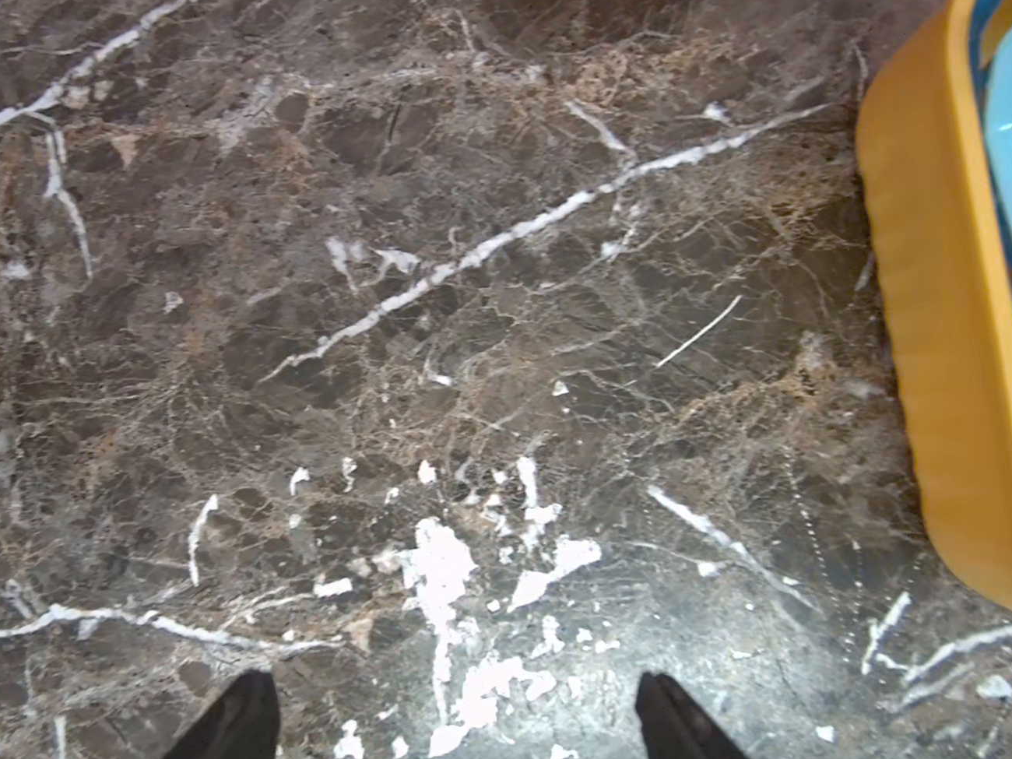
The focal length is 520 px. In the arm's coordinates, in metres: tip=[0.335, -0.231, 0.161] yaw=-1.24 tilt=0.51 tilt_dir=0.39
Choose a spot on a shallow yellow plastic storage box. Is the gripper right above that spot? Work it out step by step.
Shallow yellow plastic storage box: at (985, 496)
Where the gripper would land: (464, 536)
Offset right in the image: about 0.176 m
Offset up in the image: about 0.023 m
Image right, in the arm's axes = (cos(yaw), sin(yaw)) = (cos(-1.24), sin(-1.24)) = (0.325, -0.946)
Image up, in the arm's axes = (-sin(yaw), cos(yaw)) = (0.946, 0.325)
Move = offset right * image right + offset up * image up = 0.176 * (0.325, -0.946) + 0.023 * (0.946, 0.325) = (0.079, -0.159) m
New position = tip + move = (0.335, -0.231) + (0.079, -0.159) = (0.414, -0.390) m
Length of the move = sqrt(0.079^2 + (-0.159)^2) = 0.178 m
Lined up (within 0.02 m)? 0.178 >= 0.02, so no
